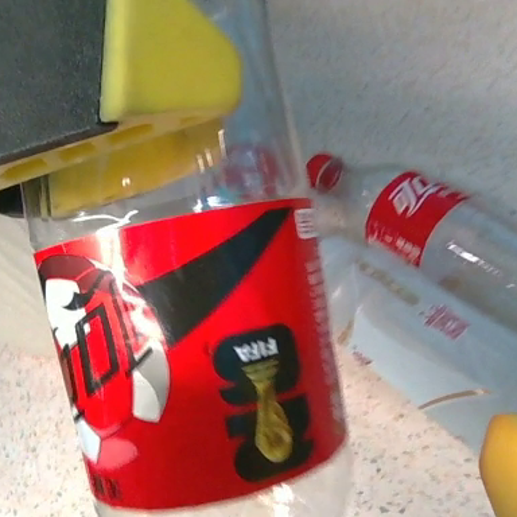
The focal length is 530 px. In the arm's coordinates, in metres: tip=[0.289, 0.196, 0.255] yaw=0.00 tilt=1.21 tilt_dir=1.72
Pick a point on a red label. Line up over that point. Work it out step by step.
Red label: at (195, 352)
Where the gripper would land: (287, 507)
Error right in the picture ≈ -0.008 m
Error up in the picture ≈ 0.025 m
Picture right, in the arm's axes = (cos(yaw), sin(yaw)) = (cos(0.00), sin(0.00)) = (1.000, 0.000)
Picture up, in the arm's axes = (-sin(yaw), cos(yaw)) = (0.000, 1.000)
Move = error right × picture right + error up × picture up = -0.008 × (1.000, 0.000) + 0.025 × (0.000, 1.000) = (-0.008, 0.025) m
Goal = tip + move = (0.289, 0.196) + (-0.008, 0.025) = (0.281, 0.221) m
Length of the move = √((-0.008)² + 0.025²) = 0.026 m
Already lined up (within 0.02 m)? 0.026 ≥ 0.02, so no
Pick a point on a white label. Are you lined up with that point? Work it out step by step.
White label: at (451, 352)
Where the gripper would land: (287, 507)
Error right in the picture ≈ 0.057 m
Error up in the picture ≈ 0.100 m
Picture right, in the arm's axes = (cos(yaw), sin(yaw)) = (cos(0.00), sin(0.00)) = (1.000, 0.000)
Picture up, in the arm's axes = (-sin(yaw), cos(yaw)) = (0.000, 1.000)
Move = error right × picture right + error up × picture up = 0.057 × (1.000, 0.000) + 0.100 × (0.000, 1.000) = (0.057, 0.100) m
Goal = tip + move = (0.289, 0.196) + (0.057, 0.100) = (0.346, 0.296) m
Length of the move = √(0.057² + 0.100²) = 0.115 m
Lined up (within 0.02 m)? 0.115 ≥ 0.02, so no
